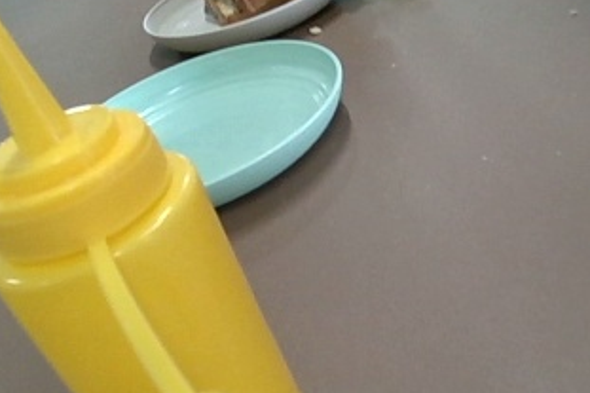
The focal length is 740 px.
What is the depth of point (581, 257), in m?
0.299
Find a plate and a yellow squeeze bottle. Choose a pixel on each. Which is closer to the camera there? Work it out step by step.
Plate: at (241, 109), depth ≈ 49.0 cm
Yellow squeeze bottle: at (110, 261), depth ≈ 13.5 cm
Depths: 13.5 < 49.0
Closer: yellow squeeze bottle
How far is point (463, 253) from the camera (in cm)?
32.2
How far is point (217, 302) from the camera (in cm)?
15.6
